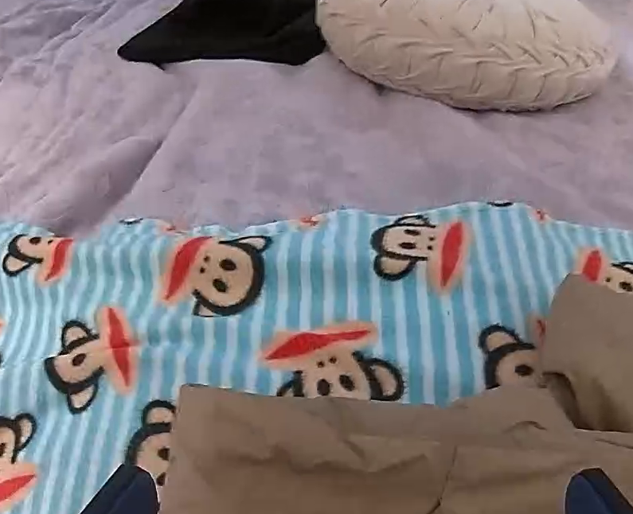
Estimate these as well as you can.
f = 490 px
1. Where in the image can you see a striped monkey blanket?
(x=51, y=341)
